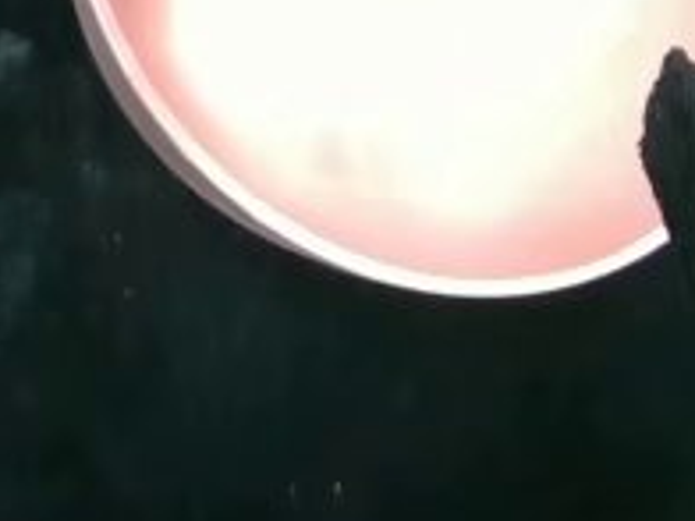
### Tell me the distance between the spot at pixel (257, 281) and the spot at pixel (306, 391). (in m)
0.027 m.

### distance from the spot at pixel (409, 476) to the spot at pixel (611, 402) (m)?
0.058 m.

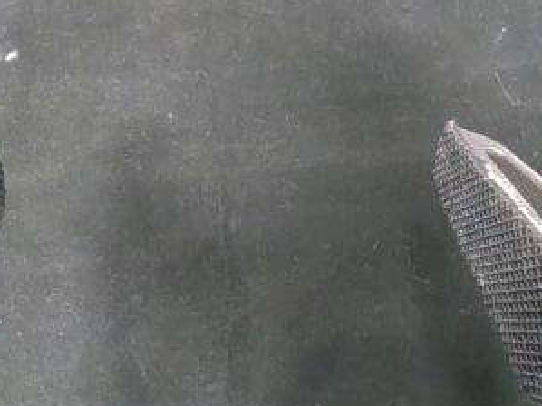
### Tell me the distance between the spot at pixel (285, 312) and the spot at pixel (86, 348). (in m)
0.065 m.

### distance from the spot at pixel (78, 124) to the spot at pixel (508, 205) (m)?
0.149 m.

